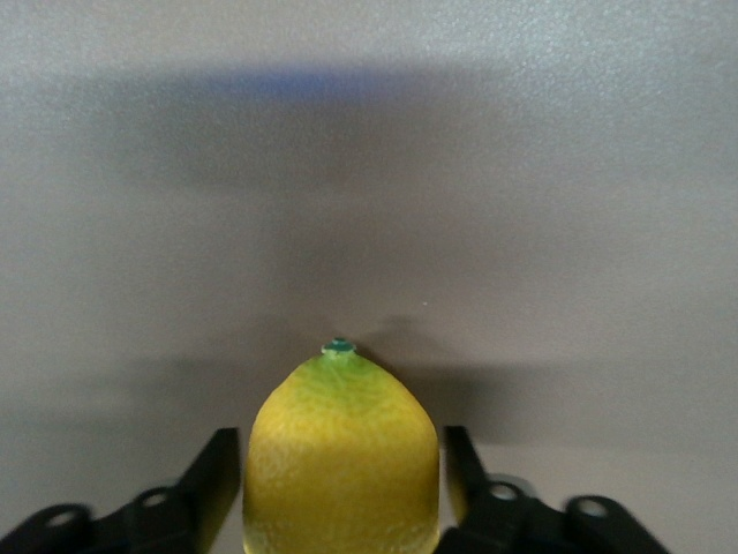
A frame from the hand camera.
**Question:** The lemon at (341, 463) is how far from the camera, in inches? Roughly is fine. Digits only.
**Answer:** 4

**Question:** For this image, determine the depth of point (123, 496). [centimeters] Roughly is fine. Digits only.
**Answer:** 19

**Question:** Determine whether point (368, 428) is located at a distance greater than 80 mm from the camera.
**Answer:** Yes

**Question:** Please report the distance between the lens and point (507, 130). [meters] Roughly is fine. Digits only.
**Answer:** 0.12

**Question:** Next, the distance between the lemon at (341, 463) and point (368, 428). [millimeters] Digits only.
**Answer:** 11

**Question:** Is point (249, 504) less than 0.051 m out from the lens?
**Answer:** No

